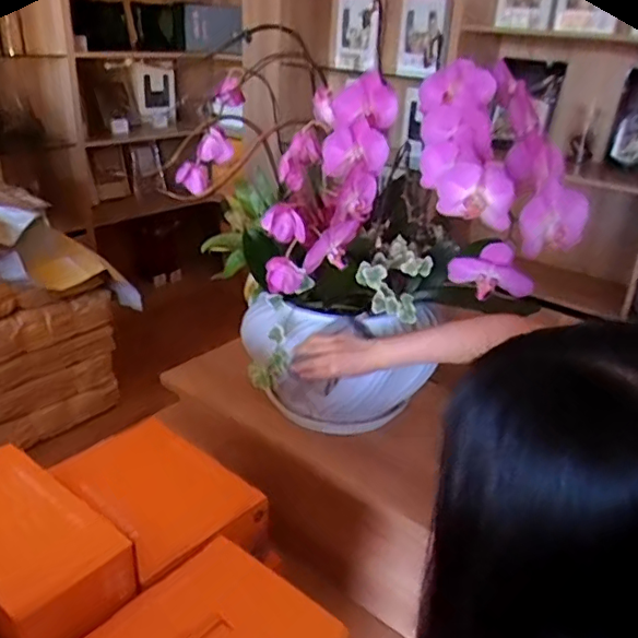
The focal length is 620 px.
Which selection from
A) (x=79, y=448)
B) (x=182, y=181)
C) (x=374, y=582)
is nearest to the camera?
(x=182, y=181)

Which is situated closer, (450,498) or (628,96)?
(450,498)

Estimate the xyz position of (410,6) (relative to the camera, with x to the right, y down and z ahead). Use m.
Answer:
(0.356, -1.223, 2.404)

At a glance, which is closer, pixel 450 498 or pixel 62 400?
pixel 450 498

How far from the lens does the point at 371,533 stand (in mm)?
1056

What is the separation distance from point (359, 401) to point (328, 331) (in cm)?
16.8

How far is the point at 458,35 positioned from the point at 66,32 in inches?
56.86

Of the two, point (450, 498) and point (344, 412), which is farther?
point (344, 412)

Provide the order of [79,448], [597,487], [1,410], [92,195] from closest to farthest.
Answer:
1. [597,487]
2. [1,410]
3. [79,448]
4. [92,195]

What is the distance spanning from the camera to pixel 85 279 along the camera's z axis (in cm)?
198.5

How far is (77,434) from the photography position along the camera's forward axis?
2.23 metres

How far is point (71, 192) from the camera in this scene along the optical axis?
2.51 metres

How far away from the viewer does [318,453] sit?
43.52 inches

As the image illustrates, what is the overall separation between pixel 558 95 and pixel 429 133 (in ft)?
6.27

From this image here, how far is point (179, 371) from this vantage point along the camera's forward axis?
1.25m

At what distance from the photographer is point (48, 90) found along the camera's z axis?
2.36 metres

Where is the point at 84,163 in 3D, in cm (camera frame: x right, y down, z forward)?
(-93.7, -62.2, 246.0)

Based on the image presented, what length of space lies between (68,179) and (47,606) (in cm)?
213.9

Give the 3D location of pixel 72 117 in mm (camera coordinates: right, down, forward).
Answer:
(-962, -787, 2404)

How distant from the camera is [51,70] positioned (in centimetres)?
232.4

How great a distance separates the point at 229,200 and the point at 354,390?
1.323 ft

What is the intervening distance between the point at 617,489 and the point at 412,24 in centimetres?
244.0

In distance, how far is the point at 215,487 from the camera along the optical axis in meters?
1.03
